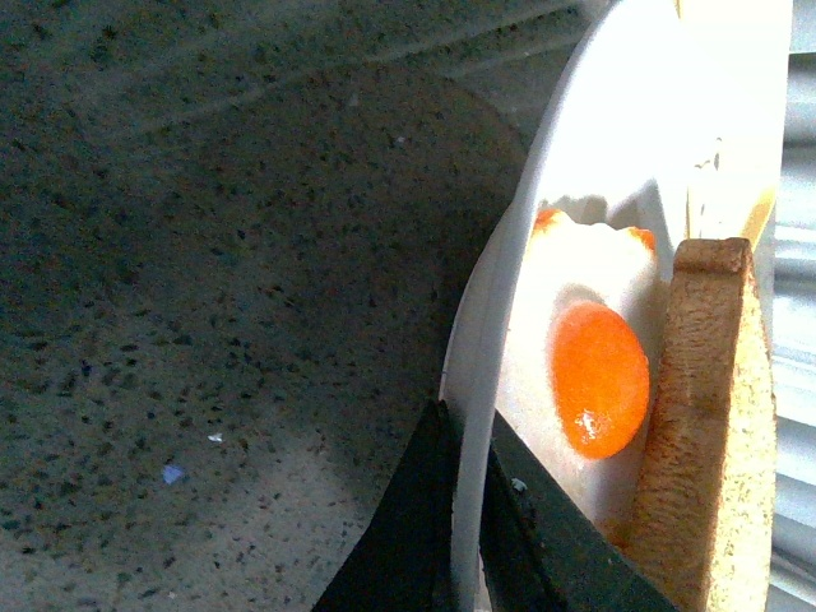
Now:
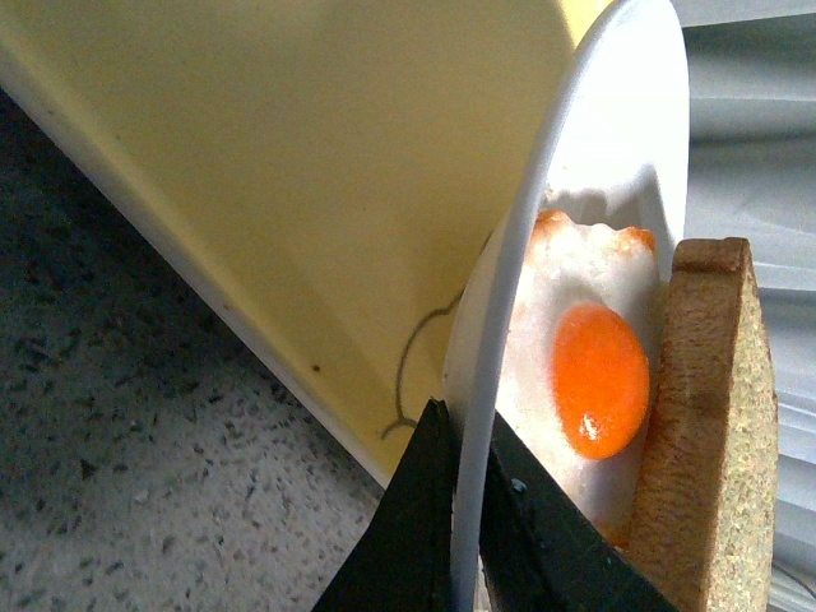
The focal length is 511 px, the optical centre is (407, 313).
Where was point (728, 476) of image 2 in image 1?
moved
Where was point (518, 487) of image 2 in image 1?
on the gripper
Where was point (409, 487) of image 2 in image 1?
on the gripper
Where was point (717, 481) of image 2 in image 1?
moved
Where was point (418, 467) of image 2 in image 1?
on the gripper
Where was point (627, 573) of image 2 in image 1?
on the gripper
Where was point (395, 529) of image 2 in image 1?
on the gripper
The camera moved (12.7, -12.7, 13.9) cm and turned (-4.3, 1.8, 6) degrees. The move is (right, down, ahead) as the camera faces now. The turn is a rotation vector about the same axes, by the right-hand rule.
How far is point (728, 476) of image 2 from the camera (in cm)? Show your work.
Match in image 1: it moved, so can't triangulate
Estimated depth: about 12.7 cm
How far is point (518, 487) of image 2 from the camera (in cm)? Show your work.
Match in image 1: it moves with the camera, so can't triangulate
Estimated depth: about 7.3 cm
